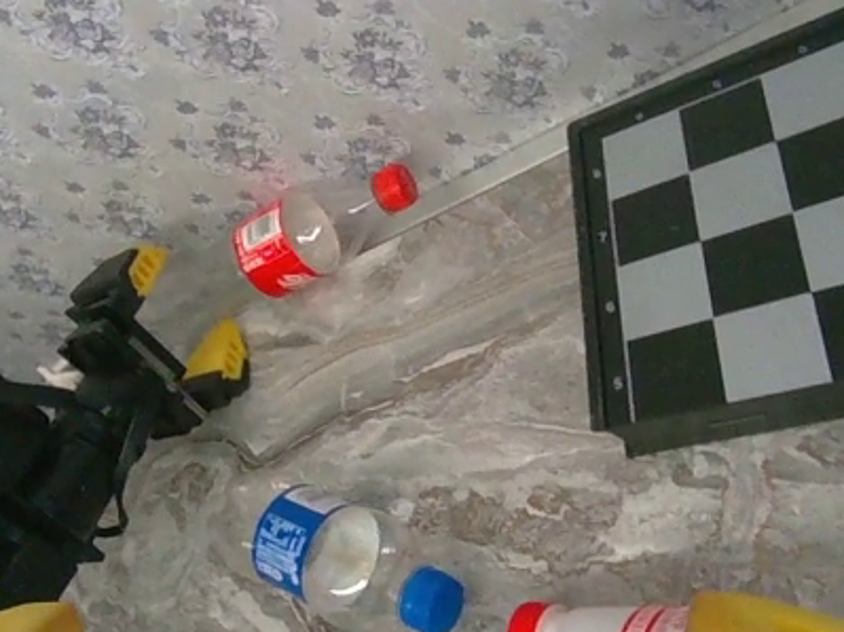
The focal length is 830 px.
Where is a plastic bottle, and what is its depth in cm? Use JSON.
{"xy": [339, 556], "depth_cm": 41.5}
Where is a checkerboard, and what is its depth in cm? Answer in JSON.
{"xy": [813, 231], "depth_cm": 34.3}
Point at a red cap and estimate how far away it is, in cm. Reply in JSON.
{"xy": [523, 630], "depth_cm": 36.2}
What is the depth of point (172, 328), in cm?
69.7
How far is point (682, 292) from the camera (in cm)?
36.9
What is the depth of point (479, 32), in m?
0.476
